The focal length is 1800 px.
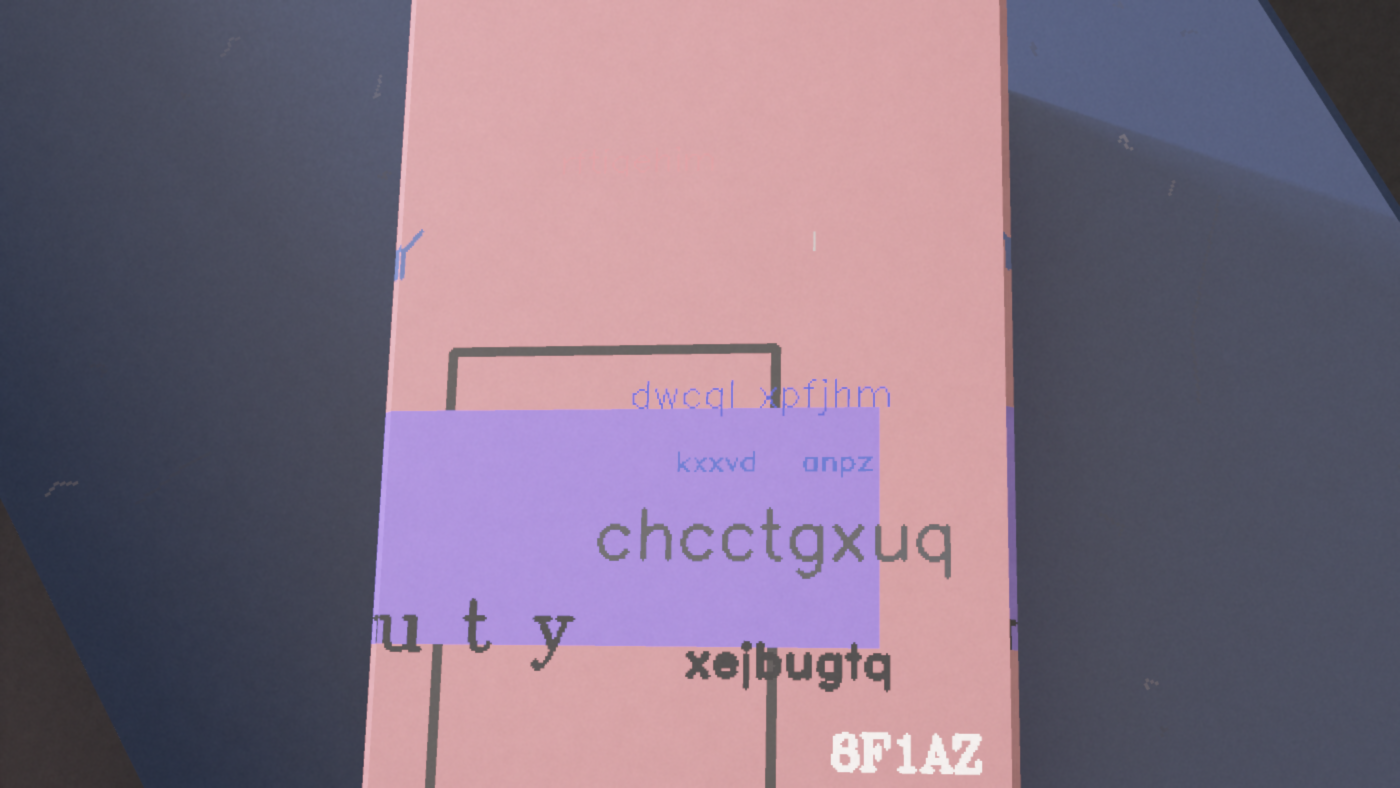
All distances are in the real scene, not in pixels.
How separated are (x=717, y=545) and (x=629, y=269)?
0.031 m

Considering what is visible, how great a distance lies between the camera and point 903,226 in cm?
18.5

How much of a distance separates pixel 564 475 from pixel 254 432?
104mm

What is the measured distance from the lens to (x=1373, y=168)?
0.260m

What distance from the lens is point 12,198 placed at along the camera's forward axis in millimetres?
287

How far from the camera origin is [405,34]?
0.285 meters

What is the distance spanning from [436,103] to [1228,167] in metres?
0.124

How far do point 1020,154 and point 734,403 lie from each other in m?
0.100

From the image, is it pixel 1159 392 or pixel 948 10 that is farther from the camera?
pixel 1159 392

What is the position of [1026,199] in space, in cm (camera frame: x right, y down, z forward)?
(4.8, -2.9, 26.5)

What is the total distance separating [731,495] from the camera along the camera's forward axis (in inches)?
7.14

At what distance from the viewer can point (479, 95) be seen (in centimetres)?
19.5

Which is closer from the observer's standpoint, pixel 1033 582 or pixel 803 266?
pixel 803 266

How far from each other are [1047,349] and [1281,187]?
4.1cm

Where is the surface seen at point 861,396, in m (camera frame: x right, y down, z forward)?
(0.016, 0.000, 0.182)

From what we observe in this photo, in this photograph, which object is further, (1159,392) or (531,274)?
(1159,392)

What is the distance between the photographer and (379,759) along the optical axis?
18.0cm

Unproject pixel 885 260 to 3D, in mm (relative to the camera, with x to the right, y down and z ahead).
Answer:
(19, -14, 185)

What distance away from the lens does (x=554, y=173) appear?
19.2cm

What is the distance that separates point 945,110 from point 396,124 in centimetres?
11.9

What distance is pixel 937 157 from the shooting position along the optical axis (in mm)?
186
